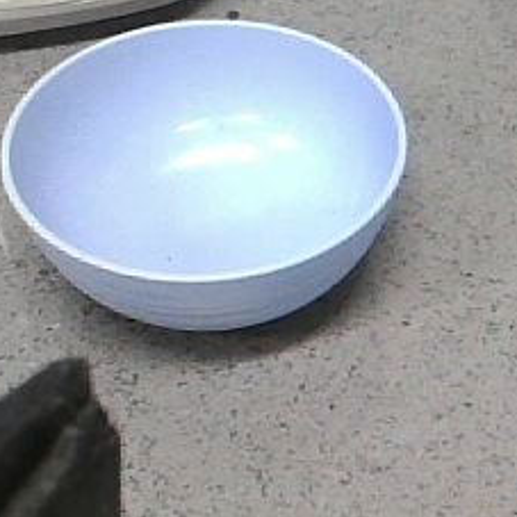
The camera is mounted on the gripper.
<question>Judging by the image, how wide do you think the blue bowl is? Measure in cm.</question>
<answer>Around 13cm across.</answer>
<question>Tell me the distance from the viewpoint to the blue bowl. Measure in cm.</question>
<answer>That's 43cm.</answer>
